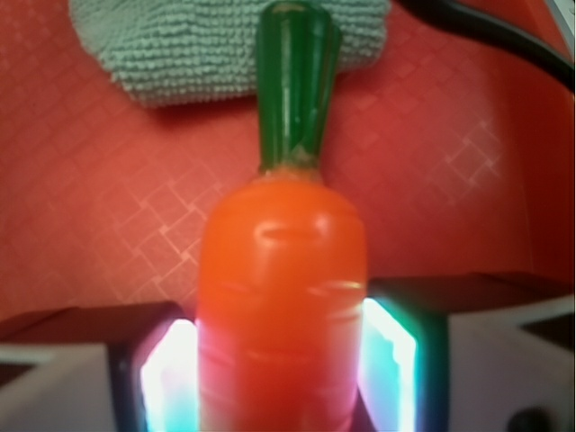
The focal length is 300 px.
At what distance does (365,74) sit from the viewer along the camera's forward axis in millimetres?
101

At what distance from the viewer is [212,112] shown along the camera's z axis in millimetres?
99
